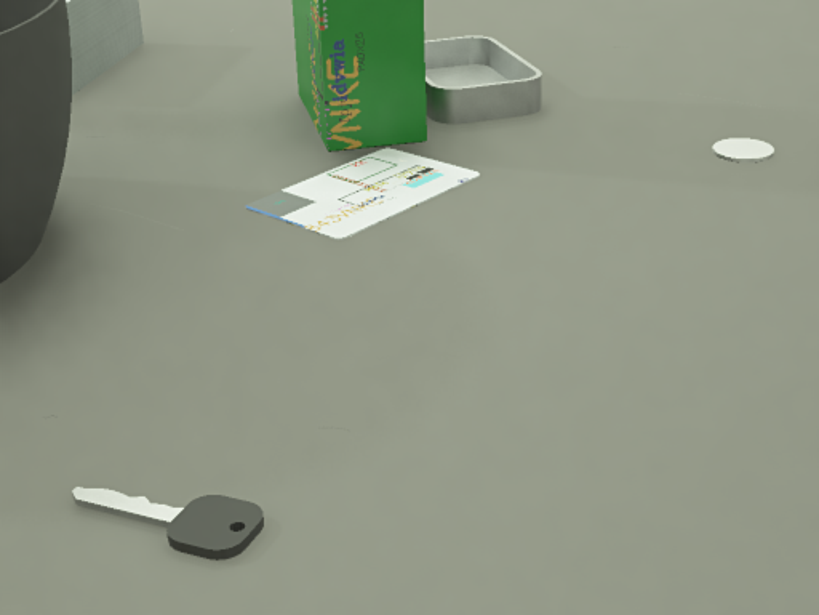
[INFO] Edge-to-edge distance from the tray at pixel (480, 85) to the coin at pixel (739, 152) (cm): 9
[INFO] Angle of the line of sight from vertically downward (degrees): 63
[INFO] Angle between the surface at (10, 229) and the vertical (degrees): 21
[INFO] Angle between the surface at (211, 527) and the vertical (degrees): 90
